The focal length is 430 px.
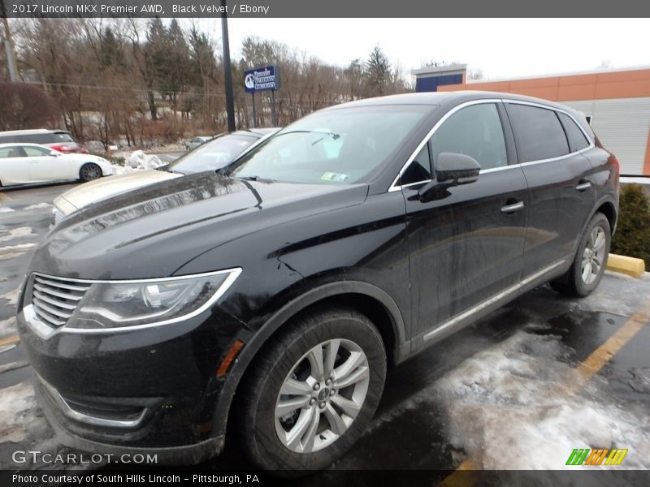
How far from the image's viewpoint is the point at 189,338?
1.63 m

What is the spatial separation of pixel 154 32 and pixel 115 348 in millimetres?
49382

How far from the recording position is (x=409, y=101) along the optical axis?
116 inches

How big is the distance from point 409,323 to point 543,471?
3.13ft

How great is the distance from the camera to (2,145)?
44.0 ft

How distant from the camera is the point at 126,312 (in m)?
1.64

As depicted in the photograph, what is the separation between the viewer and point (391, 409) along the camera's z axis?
2.64m

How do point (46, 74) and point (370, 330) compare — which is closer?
point (370, 330)

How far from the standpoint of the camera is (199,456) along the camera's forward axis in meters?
1.73

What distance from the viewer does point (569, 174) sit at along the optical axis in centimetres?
349

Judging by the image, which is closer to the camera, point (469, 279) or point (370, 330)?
point (370, 330)

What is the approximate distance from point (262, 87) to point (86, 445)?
13181 millimetres

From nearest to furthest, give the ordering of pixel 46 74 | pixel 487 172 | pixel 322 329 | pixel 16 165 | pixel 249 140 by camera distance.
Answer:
pixel 322 329
pixel 487 172
pixel 249 140
pixel 16 165
pixel 46 74

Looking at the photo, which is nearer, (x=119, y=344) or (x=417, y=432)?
(x=119, y=344)

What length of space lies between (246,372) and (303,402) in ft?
1.10

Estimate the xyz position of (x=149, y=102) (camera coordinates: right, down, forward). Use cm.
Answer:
(-1622, -1306, 3981)

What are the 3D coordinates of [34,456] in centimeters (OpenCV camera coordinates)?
(-156, 114, 230)

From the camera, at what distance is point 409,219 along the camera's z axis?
231 centimetres

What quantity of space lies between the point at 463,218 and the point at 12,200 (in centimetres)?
1303

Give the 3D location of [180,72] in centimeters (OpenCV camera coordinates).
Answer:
(-1482, -1758, 4419)

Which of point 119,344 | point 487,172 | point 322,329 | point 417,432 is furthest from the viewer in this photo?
point 487,172

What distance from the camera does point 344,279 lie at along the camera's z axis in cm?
201

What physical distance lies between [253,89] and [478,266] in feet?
41.8
